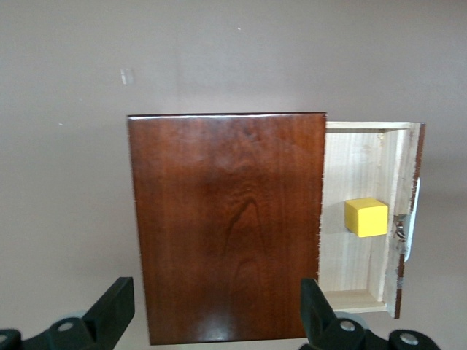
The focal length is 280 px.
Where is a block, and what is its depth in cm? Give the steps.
Pixel: (365, 213)
Edges: (366, 197), (366, 236)
Size in the image = 236 - 197 = 39 px
True size ~ 6.7 cm
Depth = focal length * true size / size in the image = 280 * 6.7 / 39 = 48.1 cm
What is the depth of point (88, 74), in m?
0.537
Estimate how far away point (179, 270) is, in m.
0.404
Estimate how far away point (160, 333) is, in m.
0.424
